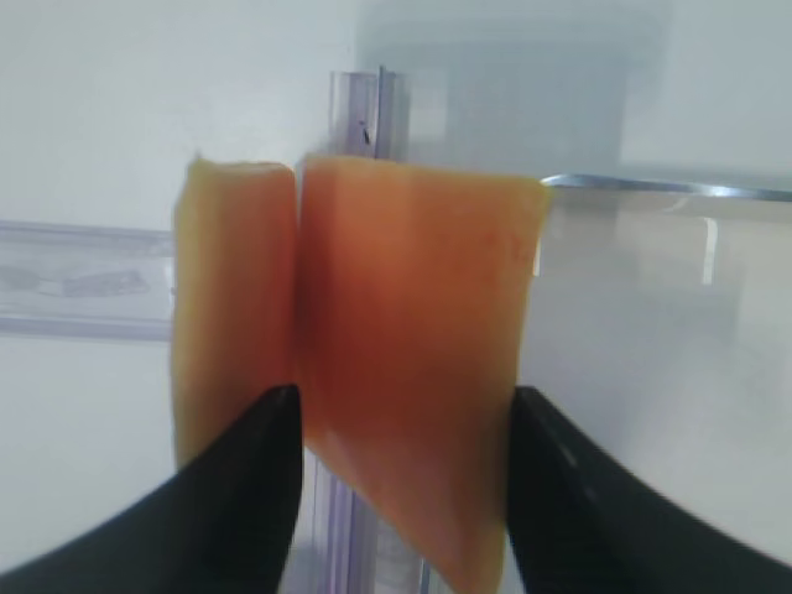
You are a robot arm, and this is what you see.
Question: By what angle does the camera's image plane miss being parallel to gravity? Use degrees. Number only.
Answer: 74

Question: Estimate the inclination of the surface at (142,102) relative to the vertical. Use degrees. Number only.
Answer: 90

